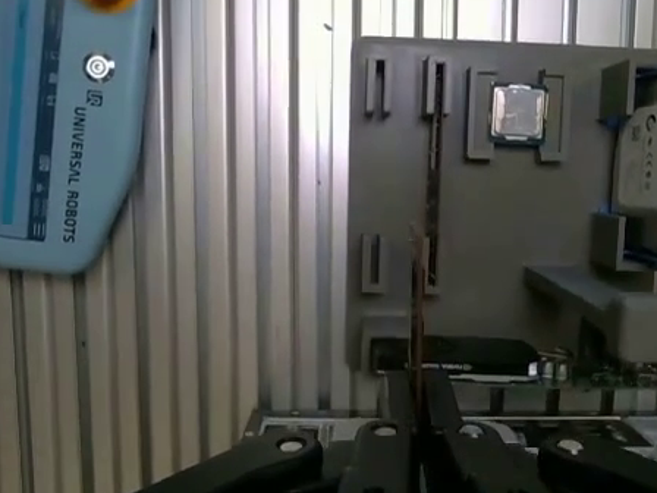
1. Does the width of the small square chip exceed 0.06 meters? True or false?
False.
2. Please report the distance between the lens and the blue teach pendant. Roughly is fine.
0.33 meters.
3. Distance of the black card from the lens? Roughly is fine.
0.33 meters.
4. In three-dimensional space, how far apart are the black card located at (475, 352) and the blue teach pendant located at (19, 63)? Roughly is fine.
0.31 meters.
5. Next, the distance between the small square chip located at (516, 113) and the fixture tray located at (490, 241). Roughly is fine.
0.08 meters.
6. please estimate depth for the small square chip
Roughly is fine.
0.36 meters.
